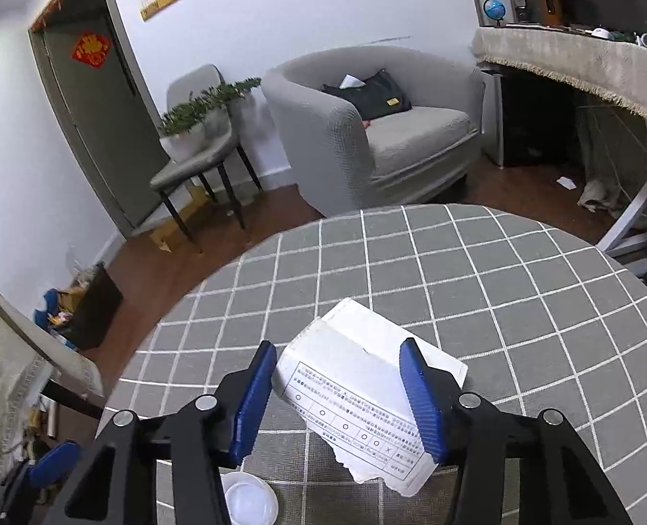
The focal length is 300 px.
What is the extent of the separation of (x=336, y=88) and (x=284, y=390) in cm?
127.8

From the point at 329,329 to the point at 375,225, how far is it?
163 millimetres

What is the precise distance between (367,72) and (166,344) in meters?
1.269

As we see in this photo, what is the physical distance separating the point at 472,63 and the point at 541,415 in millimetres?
1625

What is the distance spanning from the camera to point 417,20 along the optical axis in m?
0.990

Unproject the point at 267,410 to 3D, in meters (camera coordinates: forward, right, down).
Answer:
(0.168, -0.036, 0.093)

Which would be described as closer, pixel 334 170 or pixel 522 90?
pixel 334 170

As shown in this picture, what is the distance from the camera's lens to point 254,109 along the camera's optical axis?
4.497 feet

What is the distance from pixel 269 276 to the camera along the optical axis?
261mm

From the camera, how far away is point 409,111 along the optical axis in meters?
1.021

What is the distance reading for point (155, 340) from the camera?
24.4 cm

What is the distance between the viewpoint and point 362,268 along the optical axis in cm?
23.7

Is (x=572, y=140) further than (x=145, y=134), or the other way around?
(x=145, y=134)

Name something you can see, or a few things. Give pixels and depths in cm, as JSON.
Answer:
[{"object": "grey checked worktop", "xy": [531, 310], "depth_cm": 15.9}]

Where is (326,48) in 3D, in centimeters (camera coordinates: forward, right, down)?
(113.6, 0.2, -102.1)

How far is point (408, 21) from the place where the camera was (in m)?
1.002

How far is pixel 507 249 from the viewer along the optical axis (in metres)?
0.203

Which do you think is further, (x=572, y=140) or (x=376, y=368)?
(x=572, y=140)
